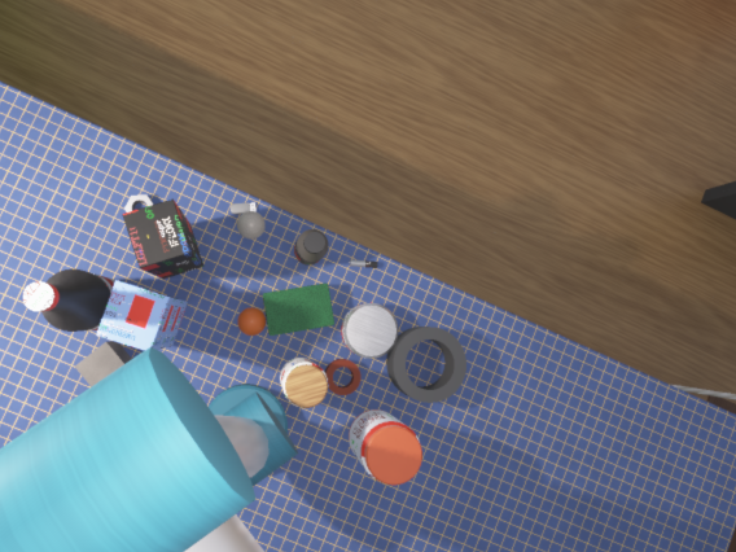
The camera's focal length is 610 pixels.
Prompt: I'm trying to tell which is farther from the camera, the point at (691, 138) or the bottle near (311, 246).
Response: The point at (691, 138).

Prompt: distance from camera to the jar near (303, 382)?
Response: Approximately 812 mm.

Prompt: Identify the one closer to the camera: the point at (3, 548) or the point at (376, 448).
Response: The point at (3, 548).

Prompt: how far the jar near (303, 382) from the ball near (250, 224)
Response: Approximately 254 mm.

